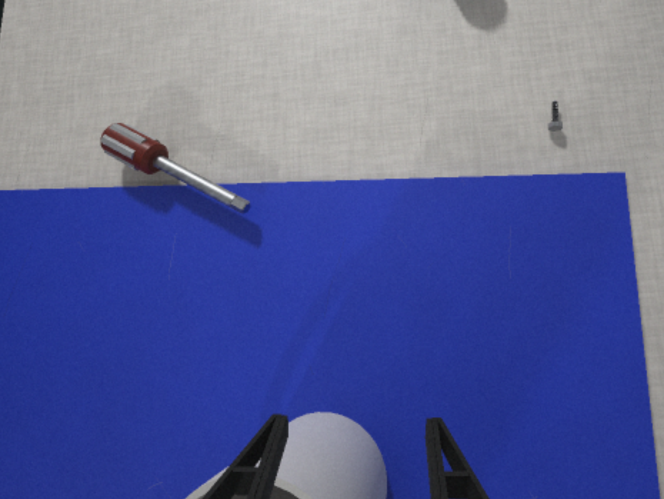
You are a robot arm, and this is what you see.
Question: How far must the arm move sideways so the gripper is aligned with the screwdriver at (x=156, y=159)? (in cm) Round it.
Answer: 15cm to the left

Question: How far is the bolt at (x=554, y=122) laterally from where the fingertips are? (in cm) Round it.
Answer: 12cm to the right

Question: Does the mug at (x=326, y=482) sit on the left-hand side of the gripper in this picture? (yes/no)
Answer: Yes

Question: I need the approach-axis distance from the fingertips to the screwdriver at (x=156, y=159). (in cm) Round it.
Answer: 19cm

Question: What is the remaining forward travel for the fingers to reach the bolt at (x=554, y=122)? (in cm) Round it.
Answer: 19cm

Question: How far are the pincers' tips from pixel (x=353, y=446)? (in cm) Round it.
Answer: 11cm

